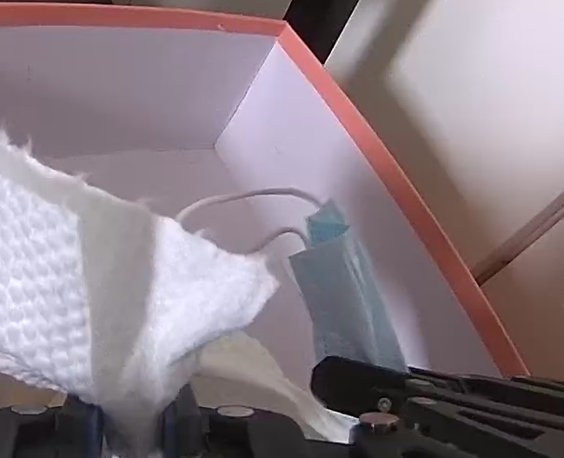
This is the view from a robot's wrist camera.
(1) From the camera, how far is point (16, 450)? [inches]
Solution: 3.4 inches, roughly.
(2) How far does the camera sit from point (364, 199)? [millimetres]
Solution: Maybe 360 millimetres.
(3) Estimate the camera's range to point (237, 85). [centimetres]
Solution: Approximately 40.8 centimetres.
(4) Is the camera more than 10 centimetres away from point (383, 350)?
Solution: yes
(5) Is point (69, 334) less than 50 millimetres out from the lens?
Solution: no
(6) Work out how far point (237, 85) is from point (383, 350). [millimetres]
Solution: Approximately 234 millimetres.
